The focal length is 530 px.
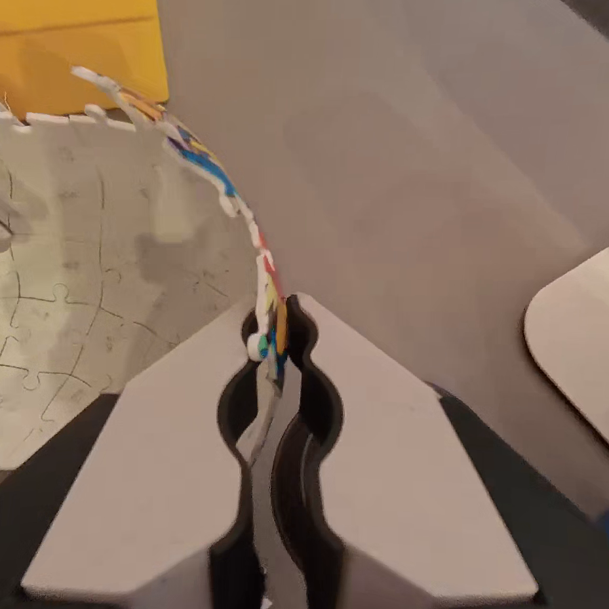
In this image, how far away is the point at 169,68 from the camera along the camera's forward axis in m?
0.309

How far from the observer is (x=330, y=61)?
0.317 m

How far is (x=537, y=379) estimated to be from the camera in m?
0.225

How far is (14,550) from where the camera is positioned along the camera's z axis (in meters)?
0.064

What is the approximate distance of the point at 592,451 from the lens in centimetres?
21.1
